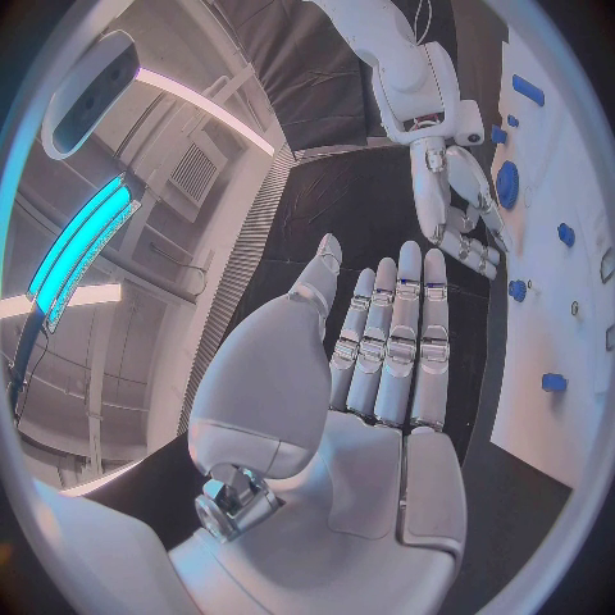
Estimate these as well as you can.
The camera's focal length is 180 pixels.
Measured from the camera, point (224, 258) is 1555 mm away.
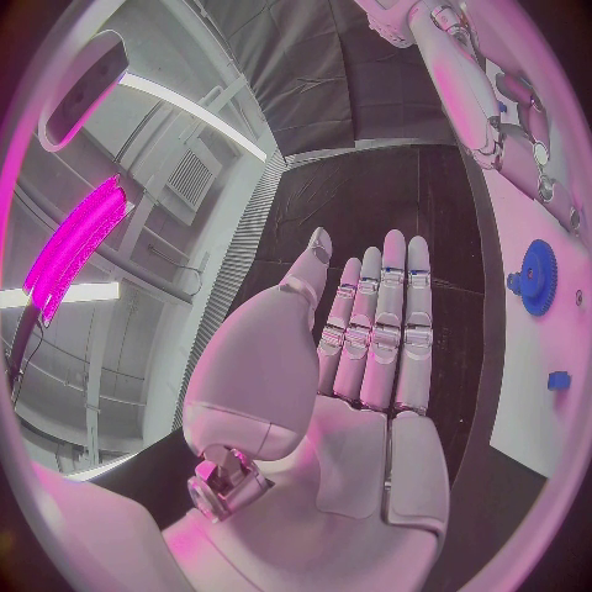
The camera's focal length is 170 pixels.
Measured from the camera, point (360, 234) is 814 mm away.
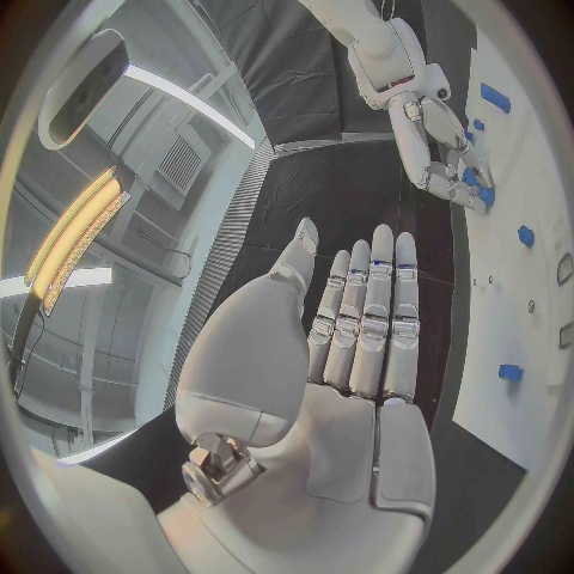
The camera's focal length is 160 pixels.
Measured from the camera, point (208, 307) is 1240 mm away.
